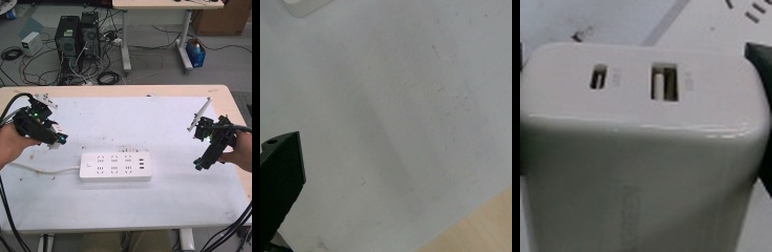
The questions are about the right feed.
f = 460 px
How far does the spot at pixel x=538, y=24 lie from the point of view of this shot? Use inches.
10.2 in
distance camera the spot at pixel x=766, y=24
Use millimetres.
239 mm
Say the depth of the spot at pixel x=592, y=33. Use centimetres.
26.0 cm
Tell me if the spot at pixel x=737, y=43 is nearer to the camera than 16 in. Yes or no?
yes
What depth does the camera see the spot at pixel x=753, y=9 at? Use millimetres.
239 mm
